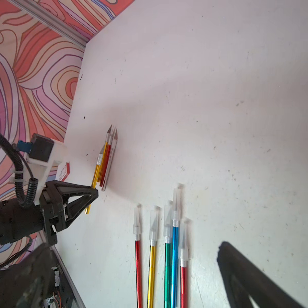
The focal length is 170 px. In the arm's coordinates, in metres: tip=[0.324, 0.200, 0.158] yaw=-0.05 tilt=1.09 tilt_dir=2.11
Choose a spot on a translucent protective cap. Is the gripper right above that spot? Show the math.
Translucent protective cap: at (136, 222)
Where the gripper would land: (234, 240)
Error right in the picture ≈ -0.155 m
Error up in the picture ≈ 0.018 m
Picture right, in the arm's axes = (cos(yaw), sin(yaw)) = (cos(-0.05), sin(-0.05)) = (0.999, -0.050)
Picture up, in the arm's axes = (-sin(yaw), cos(yaw)) = (0.050, 0.999)
Move = error right × picture right + error up × picture up = -0.155 × (0.999, -0.050) + 0.018 × (0.050, 0.999) = (-0.154, 0.026) m
Target = tip + move = (0.324, 0.200) + (-0.154, 0.026) = (0.170, 0.226) m
Length of the move = √((-0.154)² + 0.026²) = 0.156 m
Lined up (within 0.02 m)? 0.156 ≥ 0.02, so no
